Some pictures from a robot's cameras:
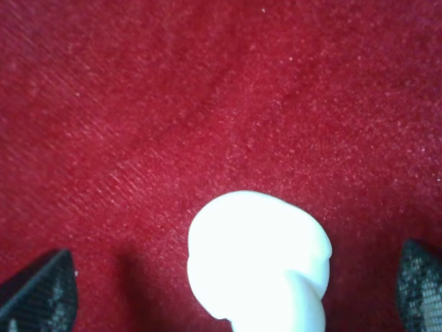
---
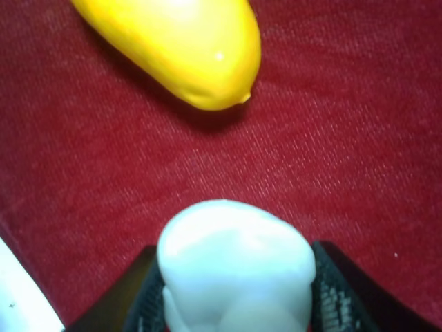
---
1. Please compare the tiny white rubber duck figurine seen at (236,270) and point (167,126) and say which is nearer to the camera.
The tiny white rubber duck figurine seen at (236,270)
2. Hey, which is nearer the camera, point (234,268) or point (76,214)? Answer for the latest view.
Point (234,268)
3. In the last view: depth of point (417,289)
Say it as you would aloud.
Two hundred sixty-three millimetres
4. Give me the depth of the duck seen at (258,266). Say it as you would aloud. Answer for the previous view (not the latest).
One hundred twenty millimetres
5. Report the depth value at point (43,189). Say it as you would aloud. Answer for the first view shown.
One hundred forty-nine millimetres
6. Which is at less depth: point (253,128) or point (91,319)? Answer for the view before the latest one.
Point (253,128)
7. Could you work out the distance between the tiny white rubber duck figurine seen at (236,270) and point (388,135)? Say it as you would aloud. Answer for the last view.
One hundred seventy-five millimetres
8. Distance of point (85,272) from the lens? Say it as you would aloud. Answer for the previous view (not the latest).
One hundred fifty-seven millimetres
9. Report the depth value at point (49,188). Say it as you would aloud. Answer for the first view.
One hundred forty-nine millimetres
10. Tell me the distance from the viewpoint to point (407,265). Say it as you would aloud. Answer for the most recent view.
Two hundred sixty millimetres
